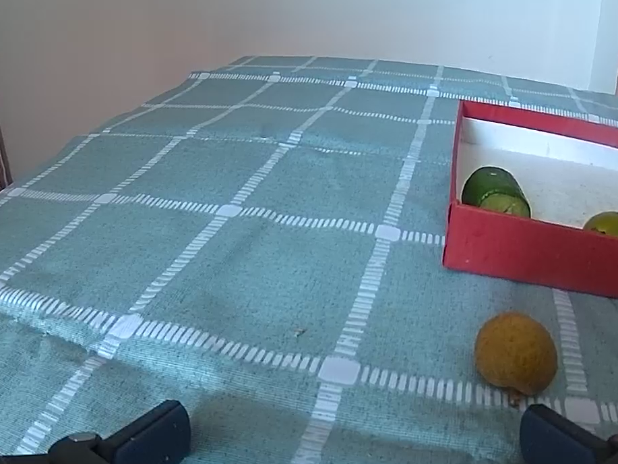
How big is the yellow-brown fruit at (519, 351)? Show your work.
Physical size ~ 2.7 cm
Edge pixels: (487, 384), (544, 327)
Size in pixels = sqrt((544 - 487)**2 + (384 - 327)**2) = 81 px
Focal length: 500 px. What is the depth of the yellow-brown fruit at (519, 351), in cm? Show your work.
Distance = focal length * physical size / size in pixels = 500 * 2.7 / 81 = 16.7 cm
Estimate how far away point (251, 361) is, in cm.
17.6
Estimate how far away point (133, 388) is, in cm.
16.2
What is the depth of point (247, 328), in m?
0.19
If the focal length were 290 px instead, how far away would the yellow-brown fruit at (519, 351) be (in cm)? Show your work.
Distance = focal length * physical size / size in pixels = 290 * 2.7 / 81 = 9.7 cm
